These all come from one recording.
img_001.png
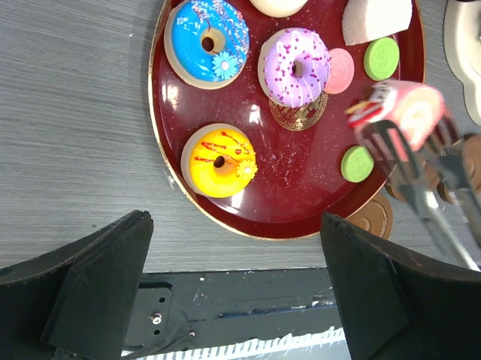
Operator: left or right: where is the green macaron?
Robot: right
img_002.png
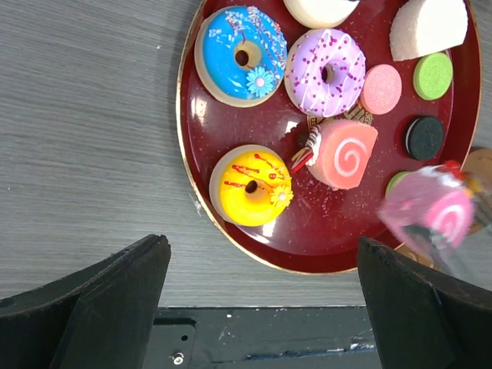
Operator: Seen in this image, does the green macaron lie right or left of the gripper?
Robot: right
